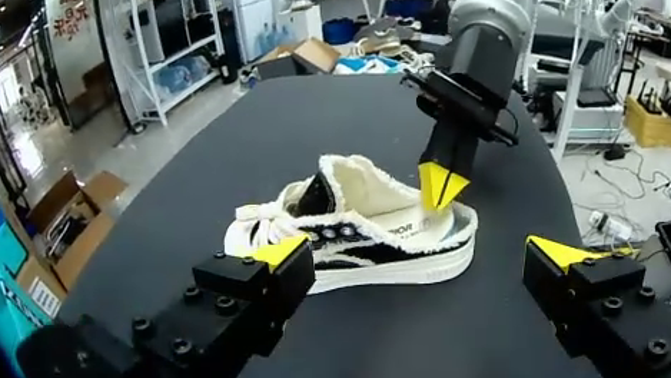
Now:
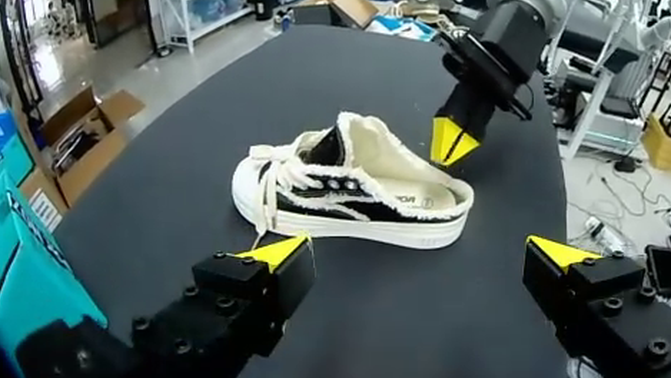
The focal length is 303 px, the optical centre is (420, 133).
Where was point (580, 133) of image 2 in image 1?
[563, 133]
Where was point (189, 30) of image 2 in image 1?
[159, 103]
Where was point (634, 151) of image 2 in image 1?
[620, 136]
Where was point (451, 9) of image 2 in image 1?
[411, 38]
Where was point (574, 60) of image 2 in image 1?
[541, 63]
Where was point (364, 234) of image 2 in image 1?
[370, 279]
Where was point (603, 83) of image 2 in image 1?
[574, 79]
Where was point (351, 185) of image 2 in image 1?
[347, 231]
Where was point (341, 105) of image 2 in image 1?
[320, 149]
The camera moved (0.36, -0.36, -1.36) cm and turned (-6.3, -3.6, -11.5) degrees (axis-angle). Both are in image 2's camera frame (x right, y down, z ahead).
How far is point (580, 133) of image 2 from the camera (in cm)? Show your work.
Match in image 1: (563, 133)
Lens distortion: too large to triangulate
Depth by eye ~ 154.2 cm
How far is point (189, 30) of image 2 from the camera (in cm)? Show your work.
Match in image 1: (159, 103)
Lens distortion: too large to triangulate
Depth by eye ~ 219.7 cm
